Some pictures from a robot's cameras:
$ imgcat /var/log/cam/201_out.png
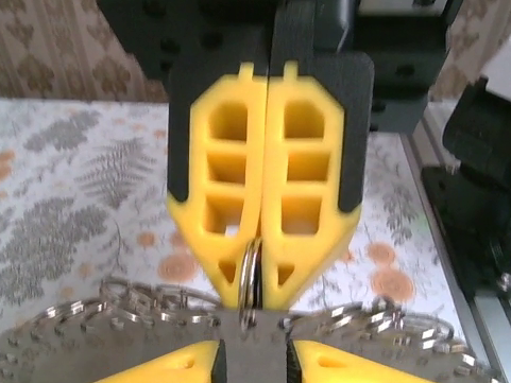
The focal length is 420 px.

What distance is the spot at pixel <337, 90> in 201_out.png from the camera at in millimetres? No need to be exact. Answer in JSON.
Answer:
{"answer_mm": 103}
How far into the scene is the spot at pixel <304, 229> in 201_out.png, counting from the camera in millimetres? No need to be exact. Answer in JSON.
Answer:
{"answer_mm": 115}
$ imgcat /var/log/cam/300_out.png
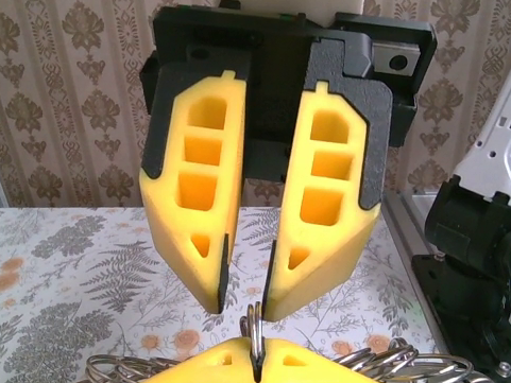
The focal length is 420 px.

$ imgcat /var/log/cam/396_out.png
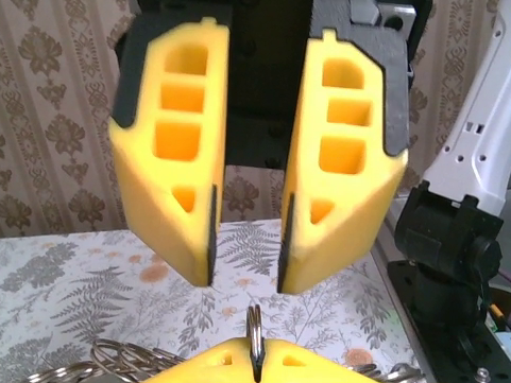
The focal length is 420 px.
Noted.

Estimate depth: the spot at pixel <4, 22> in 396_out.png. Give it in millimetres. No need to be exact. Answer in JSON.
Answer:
{"answer_mm": 619}
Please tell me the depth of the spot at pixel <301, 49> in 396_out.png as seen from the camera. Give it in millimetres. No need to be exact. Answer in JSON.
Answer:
{"answer_mm": 134}
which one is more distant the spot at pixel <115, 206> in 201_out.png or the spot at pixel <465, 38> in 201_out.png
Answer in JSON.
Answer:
{"answer": "spot at pixel <465, 38> in 201_out.png"}
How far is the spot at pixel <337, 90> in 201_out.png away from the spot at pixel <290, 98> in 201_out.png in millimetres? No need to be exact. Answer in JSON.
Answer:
{"answer_mm": 12}
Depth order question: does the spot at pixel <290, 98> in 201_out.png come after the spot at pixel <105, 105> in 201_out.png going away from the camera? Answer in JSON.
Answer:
{"answer": false}
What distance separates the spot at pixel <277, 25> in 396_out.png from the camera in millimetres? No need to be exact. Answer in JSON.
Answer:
{"answer_mm": 129}
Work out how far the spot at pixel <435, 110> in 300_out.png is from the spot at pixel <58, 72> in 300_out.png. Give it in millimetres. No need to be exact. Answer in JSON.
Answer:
{"answer_mm": 624}
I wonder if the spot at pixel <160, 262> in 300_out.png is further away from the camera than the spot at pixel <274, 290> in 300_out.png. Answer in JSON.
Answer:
{"answer": true}
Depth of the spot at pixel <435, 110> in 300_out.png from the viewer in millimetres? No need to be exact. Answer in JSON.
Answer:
{"answer_mm": 681}
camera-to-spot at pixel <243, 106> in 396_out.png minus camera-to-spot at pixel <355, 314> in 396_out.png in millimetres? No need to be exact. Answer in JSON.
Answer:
{"answer_mm": -319}
